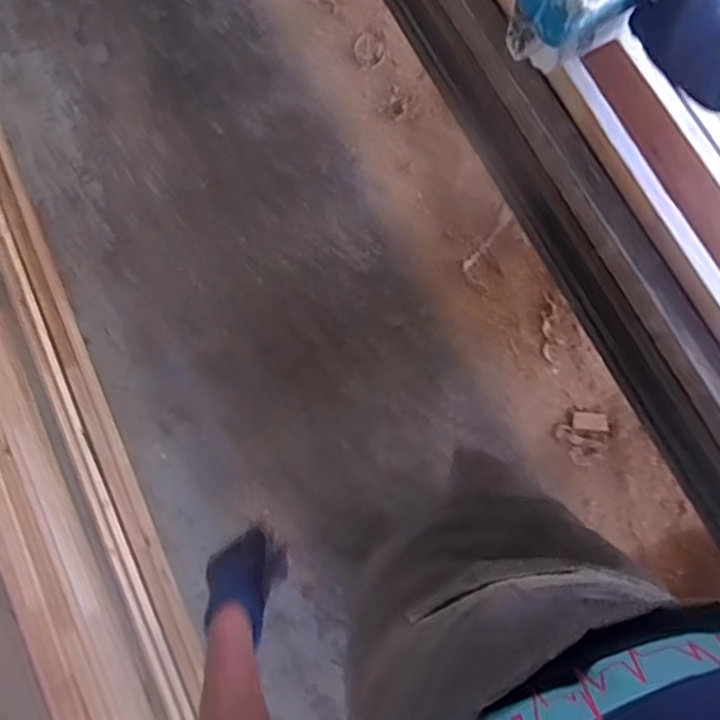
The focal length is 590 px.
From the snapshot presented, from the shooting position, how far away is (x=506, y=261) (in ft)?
4.840

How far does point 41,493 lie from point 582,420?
1269 millimetres

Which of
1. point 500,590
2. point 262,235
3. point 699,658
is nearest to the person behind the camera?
point 699,658

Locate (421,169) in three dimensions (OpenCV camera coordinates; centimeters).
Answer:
(16.0, -49.7, 153.4)

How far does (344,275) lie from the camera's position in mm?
1482

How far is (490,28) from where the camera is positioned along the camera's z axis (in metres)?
0.640

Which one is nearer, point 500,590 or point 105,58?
point 500,590

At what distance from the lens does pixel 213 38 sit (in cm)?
164.6

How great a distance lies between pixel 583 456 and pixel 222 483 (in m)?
0.855

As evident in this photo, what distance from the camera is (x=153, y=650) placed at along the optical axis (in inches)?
52.27

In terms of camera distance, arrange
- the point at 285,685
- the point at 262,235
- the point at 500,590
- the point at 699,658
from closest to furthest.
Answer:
the point at 699,658 → the point at 500,590 → the point at 285,685 → the point at 262,235

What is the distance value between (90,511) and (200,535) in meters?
0.266

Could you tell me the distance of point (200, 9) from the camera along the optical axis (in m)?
1.668

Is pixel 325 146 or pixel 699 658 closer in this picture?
pixel 699 658

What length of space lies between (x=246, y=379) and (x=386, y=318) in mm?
379

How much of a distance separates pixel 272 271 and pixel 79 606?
34.91 inches

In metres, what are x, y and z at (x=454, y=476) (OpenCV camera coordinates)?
(0.150, 0.185, 0.934)

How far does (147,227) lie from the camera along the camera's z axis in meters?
1.508

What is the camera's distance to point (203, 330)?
145.9cm

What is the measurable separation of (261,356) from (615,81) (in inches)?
40.58

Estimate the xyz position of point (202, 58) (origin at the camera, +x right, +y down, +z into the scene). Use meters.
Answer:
(-0.436, -0.834, 1.629)

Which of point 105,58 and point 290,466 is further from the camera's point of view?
point 105,58

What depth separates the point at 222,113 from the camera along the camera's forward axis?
1586 millimetres
